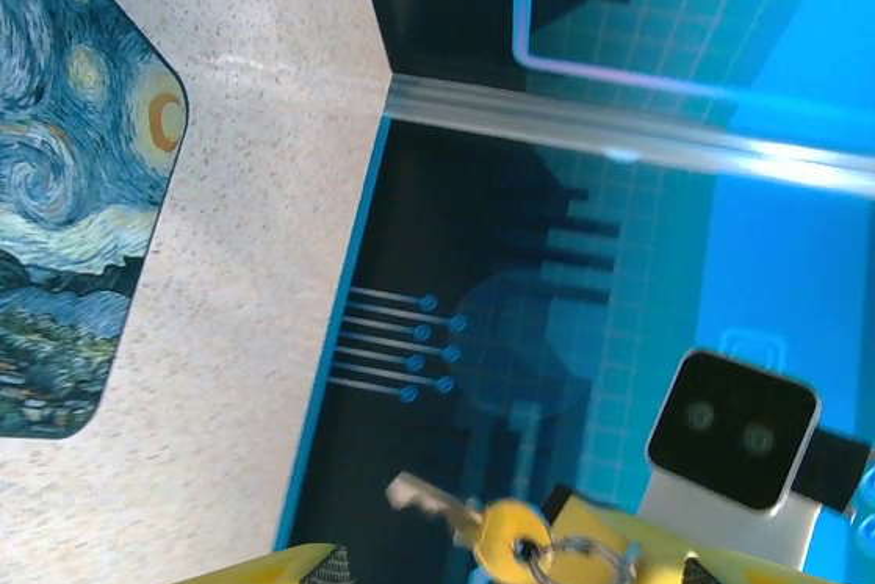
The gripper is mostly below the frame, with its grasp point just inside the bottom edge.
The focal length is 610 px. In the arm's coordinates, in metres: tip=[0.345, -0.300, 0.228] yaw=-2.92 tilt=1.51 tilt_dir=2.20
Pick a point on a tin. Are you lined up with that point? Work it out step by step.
Tin: at (63, 241)
Where the gripper would land if lowered vertically: left of the picture
Offset right in the picture ≈ 0.039 m
Offset up in the picture ≈ -0.083 m
Picture right, in the arm's axes = (cos(yaw), sin(yaw)) = (cos(-2.92), sin(-2.92)) = (-0.976, -0.220)
Picture up, in the arm's axes = (-sin(yaw), cos(yaw)) = (0.220, -0.976)
Move = offset right × picture right + offset up × picture up = 0.039 × (-0.976, -0.220) + (-0.083) × (0.220, -0.976) = (-0.056, 0.072) m
Target = tip + move = (0.345, -0.300) + (-0.056, 0.072) = (0.289, -0.228) m
Length of the move = √((-0.056)² + 0.072²) = 0.091 m
Lined up (within 0.02 m)? 0.091 ≥ 0.02, so no
